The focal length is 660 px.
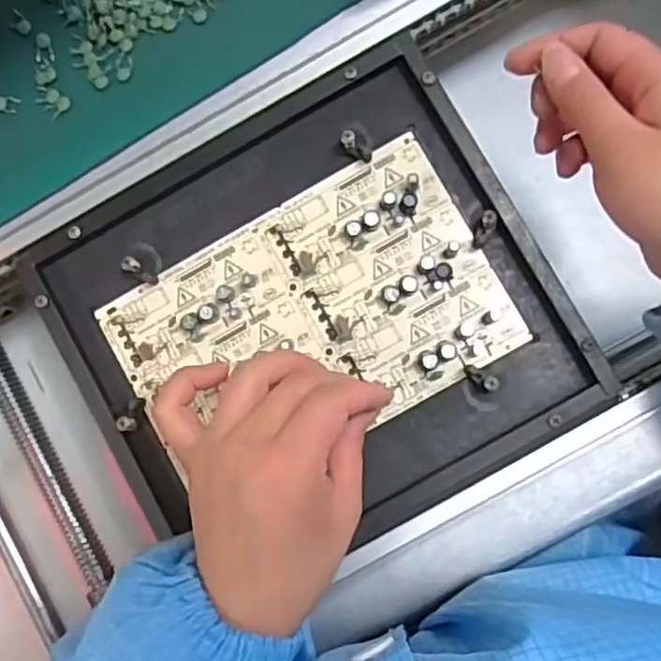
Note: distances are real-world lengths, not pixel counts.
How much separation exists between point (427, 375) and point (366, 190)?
110 millimetres

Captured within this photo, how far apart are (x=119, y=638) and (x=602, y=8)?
507mm

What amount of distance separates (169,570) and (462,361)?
0.19 meters

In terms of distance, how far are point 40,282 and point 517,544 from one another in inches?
11.85

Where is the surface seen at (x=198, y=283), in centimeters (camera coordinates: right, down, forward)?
(-7.5, -2.7, 38.1)

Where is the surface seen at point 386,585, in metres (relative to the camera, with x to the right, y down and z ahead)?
(0.030, 0.137, 0.355)

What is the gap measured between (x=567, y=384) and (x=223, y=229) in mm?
212

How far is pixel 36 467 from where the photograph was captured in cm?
46.0

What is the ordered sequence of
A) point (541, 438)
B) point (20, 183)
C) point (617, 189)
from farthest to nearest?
1. point (20, 183)
2. point (541, 438)
3. point (617, 189)

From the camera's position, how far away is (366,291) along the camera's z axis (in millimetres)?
374

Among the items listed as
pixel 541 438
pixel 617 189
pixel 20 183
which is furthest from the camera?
pixel 20 183

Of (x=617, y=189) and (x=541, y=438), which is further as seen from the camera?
(x=541, y=438)

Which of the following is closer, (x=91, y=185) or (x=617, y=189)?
(x=617, y=189)

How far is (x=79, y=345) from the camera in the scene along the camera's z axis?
0.38 metres

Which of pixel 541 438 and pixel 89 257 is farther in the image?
pixel 89 257

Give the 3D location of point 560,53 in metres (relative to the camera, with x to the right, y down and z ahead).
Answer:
(0.106, -0.128, 0.307)

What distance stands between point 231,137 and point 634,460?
0.28 m

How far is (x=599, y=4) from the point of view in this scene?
0.49 meters

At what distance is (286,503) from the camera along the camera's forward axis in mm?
288

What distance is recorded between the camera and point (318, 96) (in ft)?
1.23

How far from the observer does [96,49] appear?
0.39 meters

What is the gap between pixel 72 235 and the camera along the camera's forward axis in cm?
37.7

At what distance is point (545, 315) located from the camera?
0.36m
